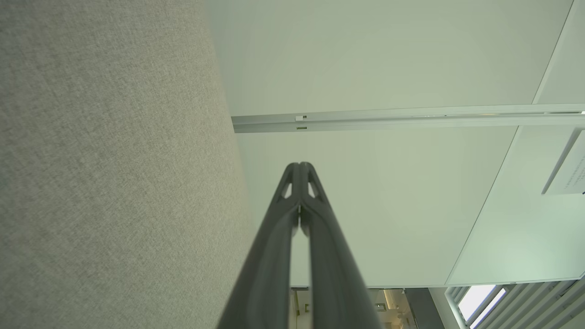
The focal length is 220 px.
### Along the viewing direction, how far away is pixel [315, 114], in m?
0.695 m.

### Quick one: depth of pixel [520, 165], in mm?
762 mm.

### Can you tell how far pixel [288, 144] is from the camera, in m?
0.773 m.

